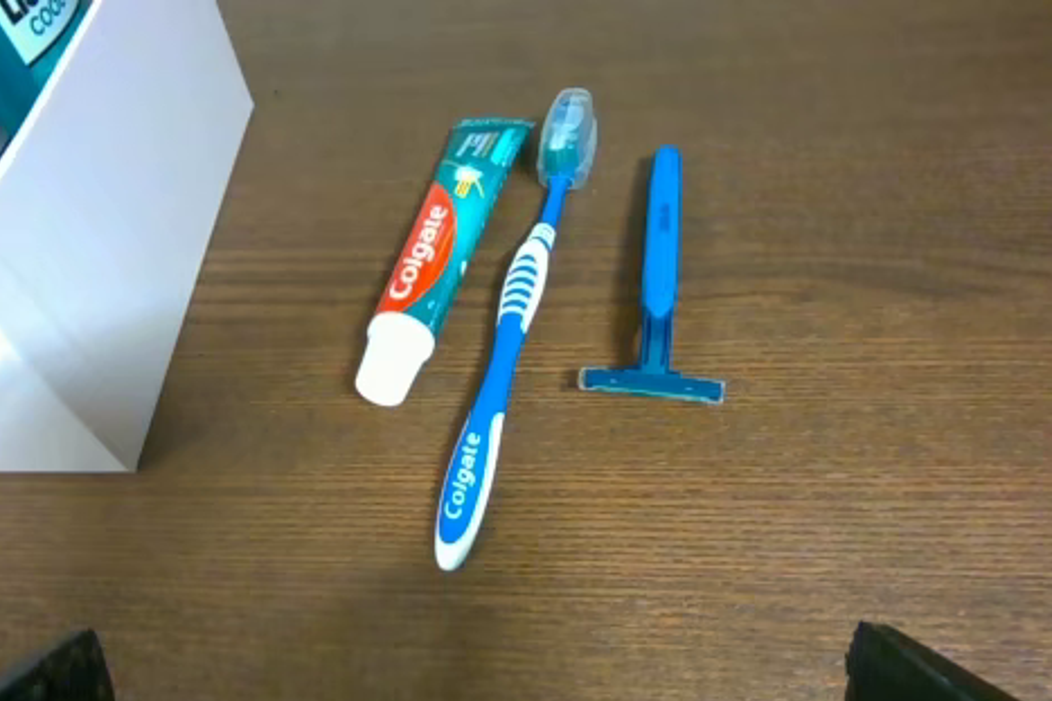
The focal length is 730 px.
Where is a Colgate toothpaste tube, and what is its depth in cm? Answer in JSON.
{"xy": [483, 145], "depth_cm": 28.5}
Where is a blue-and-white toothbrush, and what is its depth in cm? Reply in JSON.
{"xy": [568, 131], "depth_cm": 27.1}
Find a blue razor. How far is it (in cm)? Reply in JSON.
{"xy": [649, 379], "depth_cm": 22.4}
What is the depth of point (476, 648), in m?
0.19
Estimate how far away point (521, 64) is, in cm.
33.4
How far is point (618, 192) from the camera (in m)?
0.28
